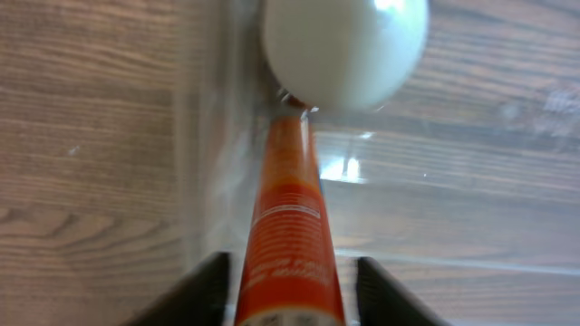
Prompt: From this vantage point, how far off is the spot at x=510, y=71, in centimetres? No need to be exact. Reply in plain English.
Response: The depth of the spot at x=510, y=71 is 17cm.

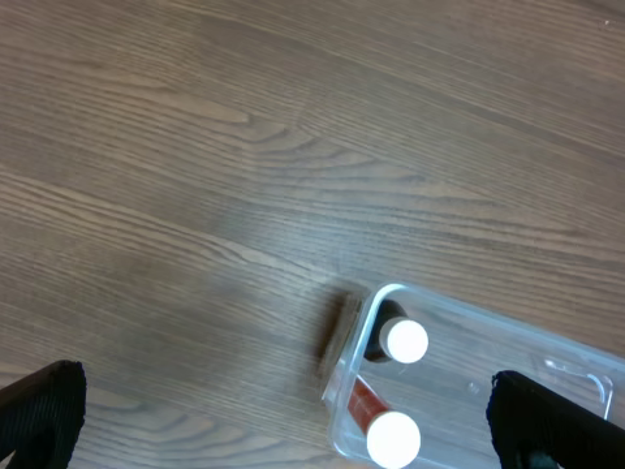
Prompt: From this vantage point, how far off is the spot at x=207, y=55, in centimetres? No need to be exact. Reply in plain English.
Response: The depth of the spot at x=207, y=55 is 41cm.

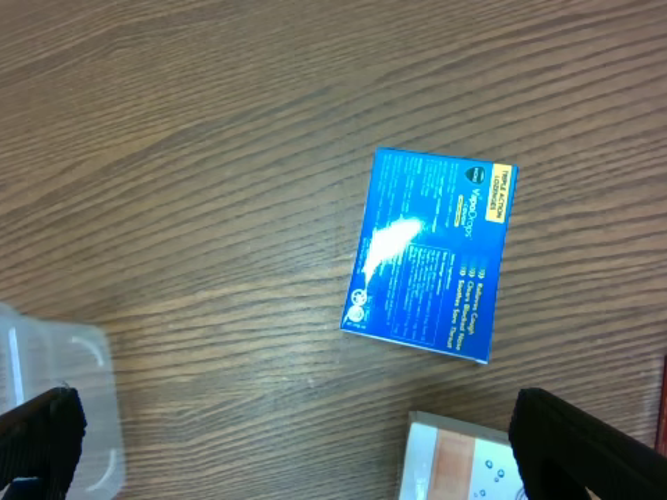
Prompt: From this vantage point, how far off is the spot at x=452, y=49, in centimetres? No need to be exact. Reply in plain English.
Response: The depth of the spot at x=452, y=49 is 32cm.

